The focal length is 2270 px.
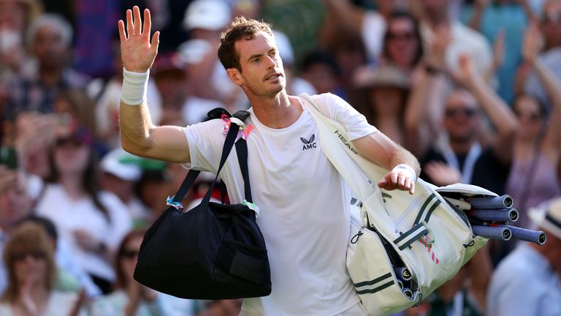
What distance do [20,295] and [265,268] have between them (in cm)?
621

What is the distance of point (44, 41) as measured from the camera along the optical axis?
23.2m

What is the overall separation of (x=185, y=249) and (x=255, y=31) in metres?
1.33

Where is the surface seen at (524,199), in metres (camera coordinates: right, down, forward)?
(1.98, 0.33, 18.41)

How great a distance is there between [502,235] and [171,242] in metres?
1.68

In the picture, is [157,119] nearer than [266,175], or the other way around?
[266,175]

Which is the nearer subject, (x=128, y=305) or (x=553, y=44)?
(x=128, y=305)

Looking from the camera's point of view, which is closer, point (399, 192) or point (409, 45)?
point (399, 192)

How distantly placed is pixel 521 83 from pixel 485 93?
4.62 ft

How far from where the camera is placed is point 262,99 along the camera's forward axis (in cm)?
1179

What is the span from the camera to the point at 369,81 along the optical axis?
19781 millimetres

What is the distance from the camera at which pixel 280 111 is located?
11883 mm

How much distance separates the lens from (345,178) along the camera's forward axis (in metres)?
11.6

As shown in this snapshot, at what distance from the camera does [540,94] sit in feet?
66.5

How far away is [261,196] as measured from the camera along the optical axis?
462 inches

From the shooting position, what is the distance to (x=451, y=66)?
67.1 ft

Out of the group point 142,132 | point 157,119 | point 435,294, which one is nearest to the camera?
point 142,132

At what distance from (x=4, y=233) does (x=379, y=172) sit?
7.30 metres

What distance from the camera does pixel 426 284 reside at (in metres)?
11.5

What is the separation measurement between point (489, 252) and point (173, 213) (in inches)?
278

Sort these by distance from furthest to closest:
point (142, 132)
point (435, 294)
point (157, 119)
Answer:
point (157, 119) → point (435, 294) → point (142, 132)

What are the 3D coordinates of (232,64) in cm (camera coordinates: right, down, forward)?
(-25, -49, 1194)

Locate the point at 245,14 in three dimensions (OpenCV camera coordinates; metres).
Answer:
(-0.34, -1.39, 21.91)
